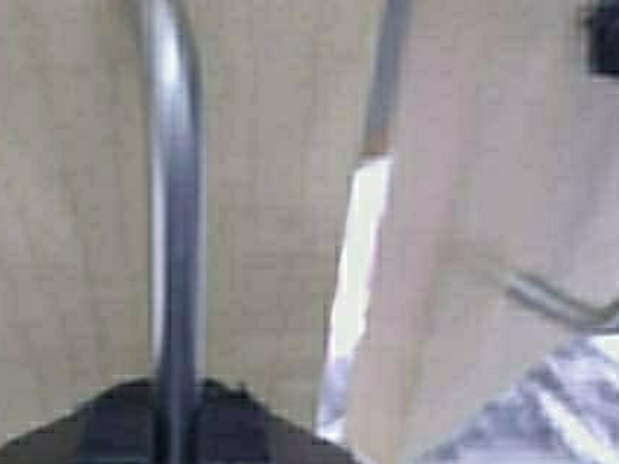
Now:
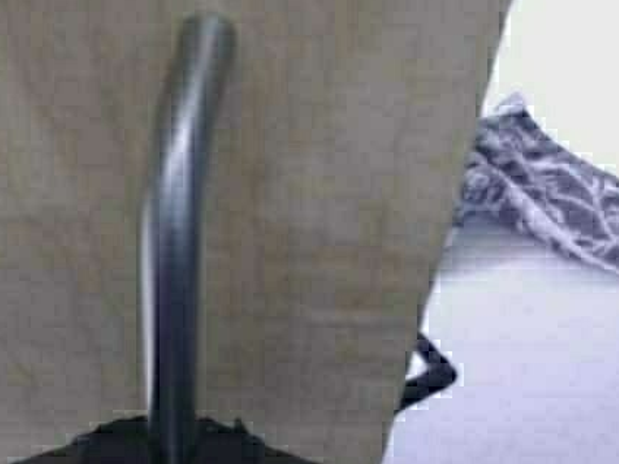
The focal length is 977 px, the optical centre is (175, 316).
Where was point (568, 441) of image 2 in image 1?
out of view
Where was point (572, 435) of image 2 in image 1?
out of view
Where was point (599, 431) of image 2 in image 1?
out of view
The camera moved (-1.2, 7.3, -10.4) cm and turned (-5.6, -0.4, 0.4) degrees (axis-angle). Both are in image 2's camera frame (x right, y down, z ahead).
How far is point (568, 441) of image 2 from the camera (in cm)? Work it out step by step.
In image 1: out of view, so can't triangulate
Depth by eye ≈ 66.3 cm
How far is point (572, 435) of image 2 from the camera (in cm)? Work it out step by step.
In image 1: out of view, so can't triangulate
Depth by eye ≈ 66.7 cm
